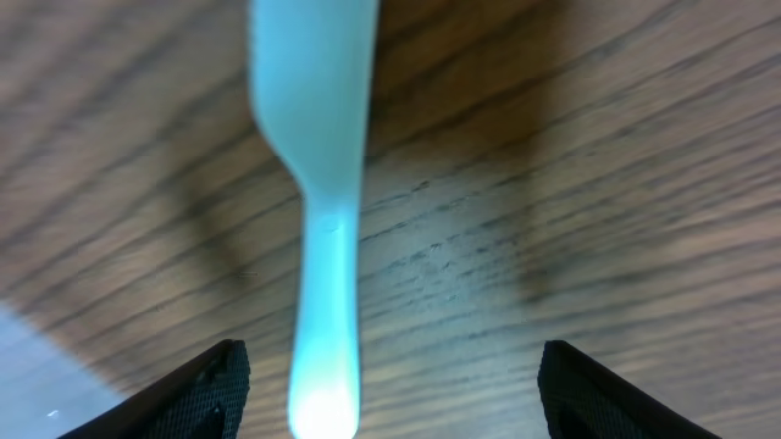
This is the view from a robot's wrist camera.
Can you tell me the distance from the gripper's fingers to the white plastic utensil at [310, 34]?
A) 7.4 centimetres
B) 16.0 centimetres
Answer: A
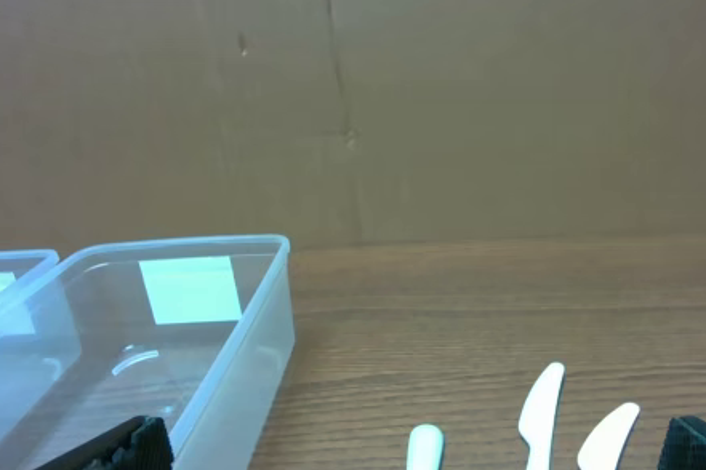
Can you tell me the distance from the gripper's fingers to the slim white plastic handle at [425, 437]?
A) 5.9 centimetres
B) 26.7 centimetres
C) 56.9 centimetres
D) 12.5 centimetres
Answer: B
